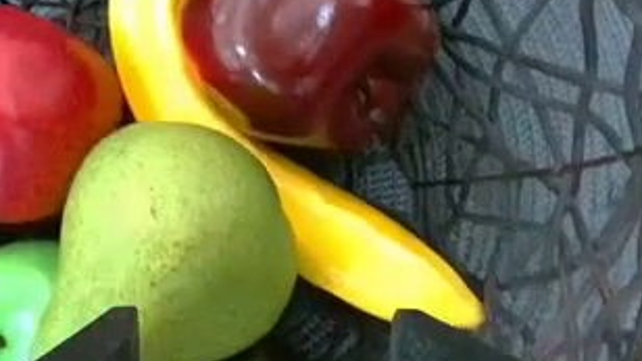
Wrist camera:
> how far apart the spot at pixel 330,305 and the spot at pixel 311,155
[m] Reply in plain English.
A straight line from the spot at pixel 330,305 to the spot at pixel 311,155 would be 0.060 meters long.
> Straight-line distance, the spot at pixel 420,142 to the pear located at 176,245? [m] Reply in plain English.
The estimated distance from the pear located at 176,245 to the spot at pixel 420,142 is 0.124 meters.
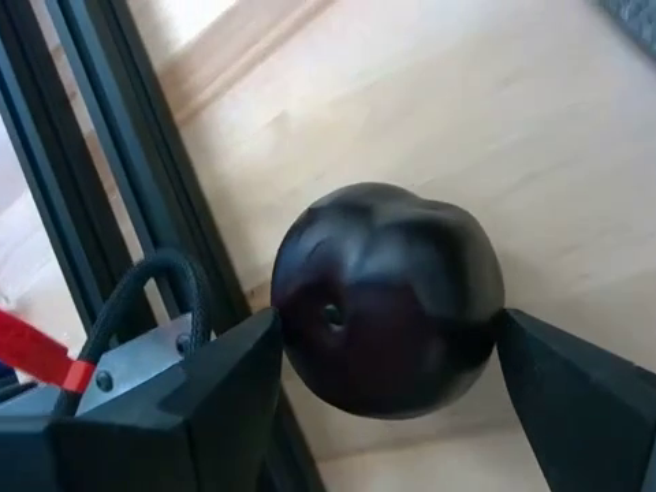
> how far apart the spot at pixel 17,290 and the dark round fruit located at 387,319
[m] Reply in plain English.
A straight line from the spot at pixel 17,290 to the dark round fruit located at 387,319 would be 0.227 meters long.
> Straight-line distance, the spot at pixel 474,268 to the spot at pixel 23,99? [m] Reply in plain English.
The estimated distance from the spot at pixel 23,99 to the spot at pixel 474,268 is 0.194 meters.
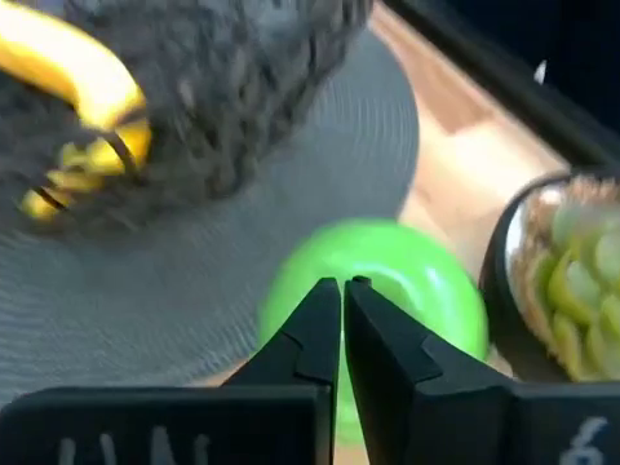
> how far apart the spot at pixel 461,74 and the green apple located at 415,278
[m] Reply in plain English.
A straight line from the spot at pixel 461,74 to the green apple located at 415,278 would be 0.216 meters long.
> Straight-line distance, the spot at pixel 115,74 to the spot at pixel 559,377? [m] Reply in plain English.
The estimated distance from the spot at pixel 559,377 to the spot at pixel 115,74 is 0.248 meters.
